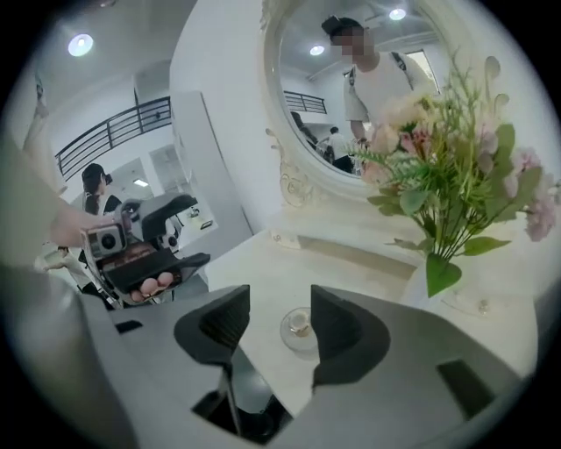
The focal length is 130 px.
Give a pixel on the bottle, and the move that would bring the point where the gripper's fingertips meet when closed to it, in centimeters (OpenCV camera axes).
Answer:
[299,329], offset (4.0, 14.2, 9.6)

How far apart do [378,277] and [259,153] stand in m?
0.59

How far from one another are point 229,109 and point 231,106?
1.83 inches

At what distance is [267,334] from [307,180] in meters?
0.40

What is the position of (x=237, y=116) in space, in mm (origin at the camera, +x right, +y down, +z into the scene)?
(-202, -496, 500)

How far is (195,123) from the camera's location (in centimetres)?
73.5

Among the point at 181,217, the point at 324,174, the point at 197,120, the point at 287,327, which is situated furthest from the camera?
the point at 181,217

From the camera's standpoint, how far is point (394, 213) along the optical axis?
0.13 meters

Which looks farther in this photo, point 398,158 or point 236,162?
point 236,162

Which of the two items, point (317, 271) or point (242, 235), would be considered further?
point (242, 235)

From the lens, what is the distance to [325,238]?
0.963 ft

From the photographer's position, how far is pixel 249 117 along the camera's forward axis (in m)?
0.45

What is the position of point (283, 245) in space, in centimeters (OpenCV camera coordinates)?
(0.8, 8.2, 46.0)

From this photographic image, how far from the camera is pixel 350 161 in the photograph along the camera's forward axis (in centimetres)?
30.6

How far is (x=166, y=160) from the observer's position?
8.370 ft

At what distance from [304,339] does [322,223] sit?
0.27 metres

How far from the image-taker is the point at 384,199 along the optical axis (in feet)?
0.42

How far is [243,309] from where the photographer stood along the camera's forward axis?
9.3 centimetres
